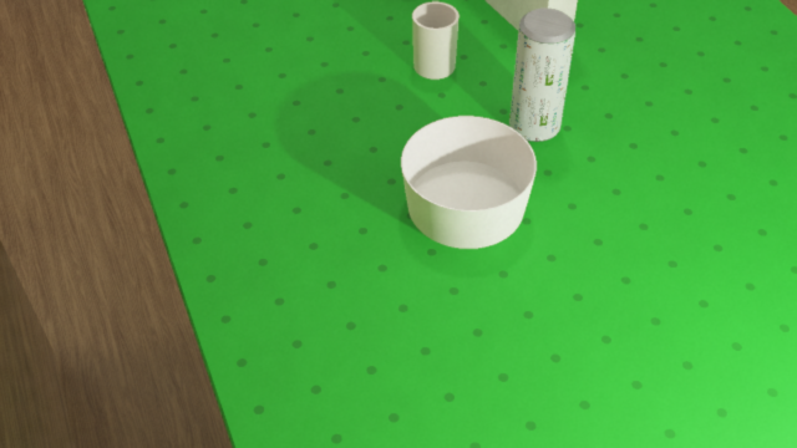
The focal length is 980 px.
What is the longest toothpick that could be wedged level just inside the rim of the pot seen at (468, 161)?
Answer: 123 millimetres
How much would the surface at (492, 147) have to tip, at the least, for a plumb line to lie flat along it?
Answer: 6°
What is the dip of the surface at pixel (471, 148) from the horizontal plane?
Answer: 84°
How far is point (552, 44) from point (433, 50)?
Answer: 172 millimetres
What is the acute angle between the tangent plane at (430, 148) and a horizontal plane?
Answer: 84°
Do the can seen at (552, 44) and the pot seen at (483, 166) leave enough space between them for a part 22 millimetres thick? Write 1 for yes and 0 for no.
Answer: 1
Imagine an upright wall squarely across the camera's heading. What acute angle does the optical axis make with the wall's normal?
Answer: 48°
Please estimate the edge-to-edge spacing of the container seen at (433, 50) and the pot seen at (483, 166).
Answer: 126 millimetres
